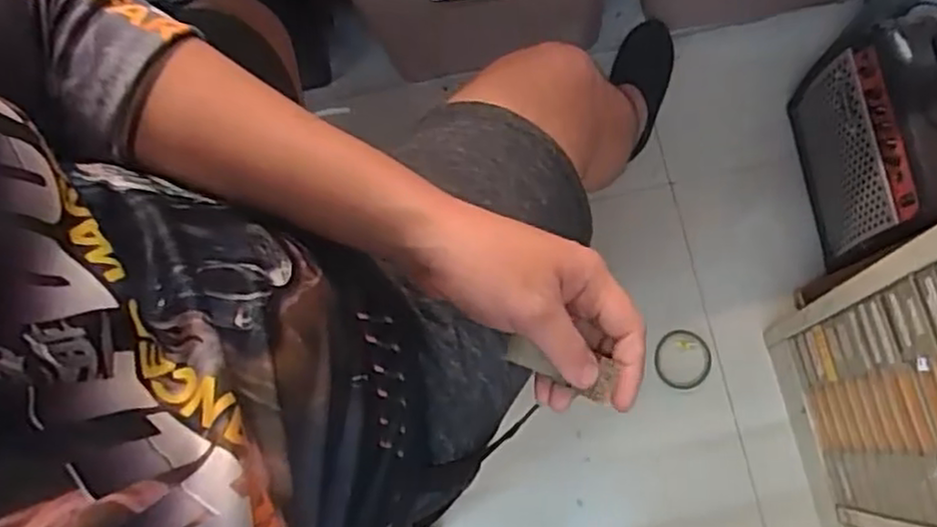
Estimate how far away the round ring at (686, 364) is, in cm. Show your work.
Edges: (683, 329), (683, 392)
True size: about 9.8 cm
Apparent size = 392 - 329 = 63 px
Focal length: about 720 px
Depth = focal length * true size / apparent size = 720 * 9.8 / 63 = 112.0 cm
